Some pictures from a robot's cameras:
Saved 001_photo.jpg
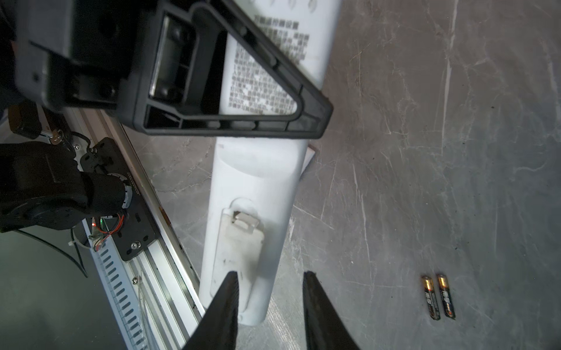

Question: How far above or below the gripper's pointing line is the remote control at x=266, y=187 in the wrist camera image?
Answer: 3.4cm up

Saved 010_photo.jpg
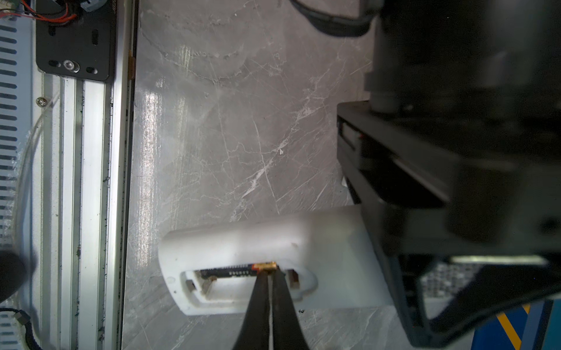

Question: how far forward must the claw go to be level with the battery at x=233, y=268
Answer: 0.6cm

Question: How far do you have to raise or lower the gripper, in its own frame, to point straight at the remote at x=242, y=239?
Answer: 1.8cm up

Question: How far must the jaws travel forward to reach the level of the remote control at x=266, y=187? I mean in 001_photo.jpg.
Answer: 2.5cm

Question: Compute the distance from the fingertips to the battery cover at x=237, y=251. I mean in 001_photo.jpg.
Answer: 2.4cm

